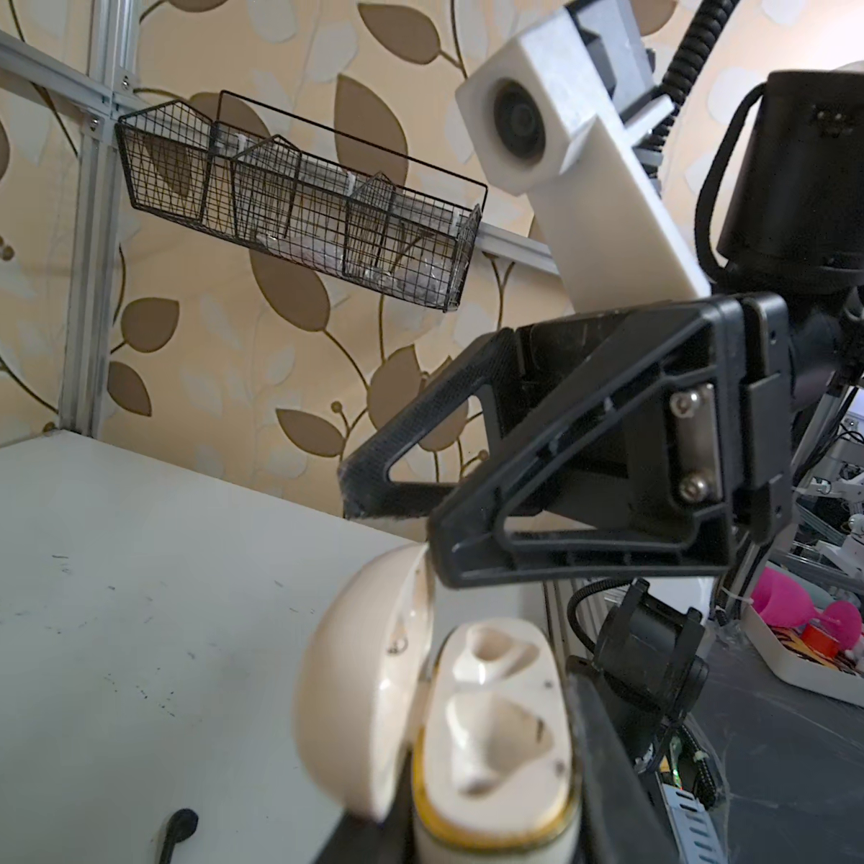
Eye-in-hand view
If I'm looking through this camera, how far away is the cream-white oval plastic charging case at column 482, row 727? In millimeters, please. ~70 mm
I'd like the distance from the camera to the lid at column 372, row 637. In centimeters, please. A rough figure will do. ~7 cm
